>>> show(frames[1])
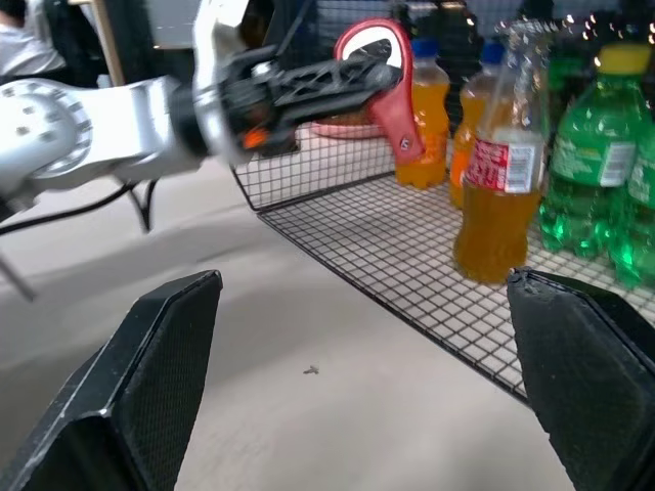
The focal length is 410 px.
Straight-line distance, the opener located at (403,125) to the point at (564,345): 19.1 centimeters.
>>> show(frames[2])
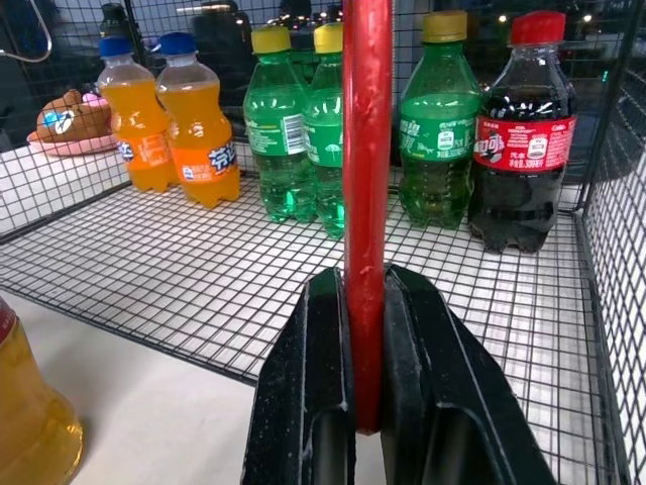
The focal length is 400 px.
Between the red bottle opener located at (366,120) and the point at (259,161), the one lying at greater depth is the point at (259,161).
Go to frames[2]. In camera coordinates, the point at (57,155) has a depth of 60.3 centimeters.
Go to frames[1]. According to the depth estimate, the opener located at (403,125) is 24.3 centimeters from the camera.
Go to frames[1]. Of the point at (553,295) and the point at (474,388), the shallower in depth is the point at (553,295).
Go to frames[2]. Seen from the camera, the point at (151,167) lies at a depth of 43.9 centimeters.
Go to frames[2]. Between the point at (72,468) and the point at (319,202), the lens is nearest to the point at (72,468).
